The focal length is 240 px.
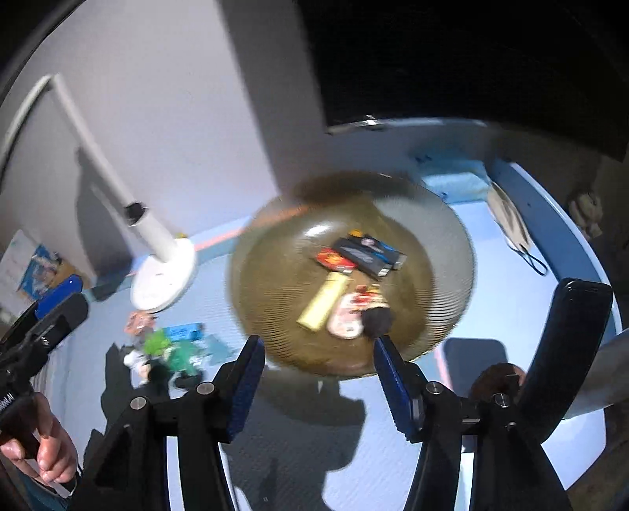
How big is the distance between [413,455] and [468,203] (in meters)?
0.394

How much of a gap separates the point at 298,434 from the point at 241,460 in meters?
0.076

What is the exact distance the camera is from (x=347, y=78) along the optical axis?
182 mm

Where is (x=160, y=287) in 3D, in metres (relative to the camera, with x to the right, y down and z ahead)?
(-0.266, 0.019, 0.348)

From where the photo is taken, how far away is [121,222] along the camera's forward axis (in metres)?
0.372

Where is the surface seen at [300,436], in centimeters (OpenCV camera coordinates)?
(-1.8, 16.6, 21.1)

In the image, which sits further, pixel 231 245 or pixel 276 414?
pixel 231 245

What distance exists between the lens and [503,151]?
0.353m

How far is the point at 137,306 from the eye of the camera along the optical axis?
0.337 metres

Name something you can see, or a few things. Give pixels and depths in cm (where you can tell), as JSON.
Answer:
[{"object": "white desk lamp", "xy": [163, 271], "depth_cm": 36.9}, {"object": "red lighter", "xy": [334, 261], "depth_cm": 31.4}, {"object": "face mask", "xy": [511, 228], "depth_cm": 30.1}, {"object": "gold lighter", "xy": [324, 301], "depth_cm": 27.6}, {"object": "ribbed amber glass plate", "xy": [275, 275]}, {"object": "dark lighter", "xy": [364, 256], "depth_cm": 30.6}]

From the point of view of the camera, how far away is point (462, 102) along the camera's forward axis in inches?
7.69

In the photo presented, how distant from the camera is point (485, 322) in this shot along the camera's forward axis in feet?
0.797

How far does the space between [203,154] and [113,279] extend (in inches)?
14.77

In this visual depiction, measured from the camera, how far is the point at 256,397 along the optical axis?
9.57 inches

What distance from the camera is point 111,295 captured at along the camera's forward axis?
1.281 feet

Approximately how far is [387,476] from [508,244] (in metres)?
0.363

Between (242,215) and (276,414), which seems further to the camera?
(242,215)

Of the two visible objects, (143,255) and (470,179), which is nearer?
(470,179)
